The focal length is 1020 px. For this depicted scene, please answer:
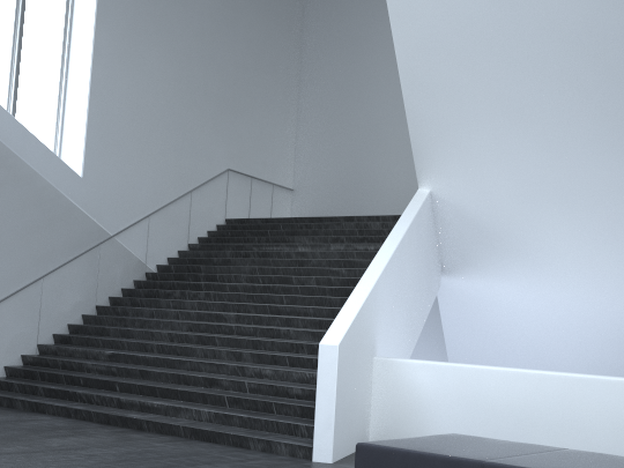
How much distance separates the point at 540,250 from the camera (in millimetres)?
16010

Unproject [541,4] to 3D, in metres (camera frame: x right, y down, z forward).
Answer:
(2.76, -2.76, 12.22)

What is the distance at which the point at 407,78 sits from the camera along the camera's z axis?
1492cm

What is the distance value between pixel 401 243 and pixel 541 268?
123 inches

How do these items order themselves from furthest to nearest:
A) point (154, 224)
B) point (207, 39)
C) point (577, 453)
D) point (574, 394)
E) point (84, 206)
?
point (207, 39), point (154, 224), point (84, 206), point (574, 394), point (577, 453)

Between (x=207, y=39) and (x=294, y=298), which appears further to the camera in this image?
(x=207, y=39)

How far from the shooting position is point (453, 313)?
1932cm

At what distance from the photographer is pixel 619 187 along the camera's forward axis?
13763 millimetres

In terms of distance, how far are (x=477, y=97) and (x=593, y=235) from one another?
2.70 metres

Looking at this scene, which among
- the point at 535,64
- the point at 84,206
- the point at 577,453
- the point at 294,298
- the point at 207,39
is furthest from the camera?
the point at 207,39

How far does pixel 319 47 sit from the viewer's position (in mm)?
25547

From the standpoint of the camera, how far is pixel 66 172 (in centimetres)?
1737

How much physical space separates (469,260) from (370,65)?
8.34m

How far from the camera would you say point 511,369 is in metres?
11.7

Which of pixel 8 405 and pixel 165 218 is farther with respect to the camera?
pixel 165 218

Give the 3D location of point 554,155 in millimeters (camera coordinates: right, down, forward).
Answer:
(3355, -1090, 14128)

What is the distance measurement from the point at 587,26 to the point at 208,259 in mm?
9684

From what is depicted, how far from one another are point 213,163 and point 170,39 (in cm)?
296

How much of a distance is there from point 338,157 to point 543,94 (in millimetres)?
11715

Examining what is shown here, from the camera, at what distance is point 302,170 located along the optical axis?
25.5 m

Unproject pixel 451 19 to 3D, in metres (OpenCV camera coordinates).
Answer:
(1.83, -2.83, 13.40)

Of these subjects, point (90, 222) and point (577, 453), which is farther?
point (90, 222)

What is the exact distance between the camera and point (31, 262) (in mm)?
16624
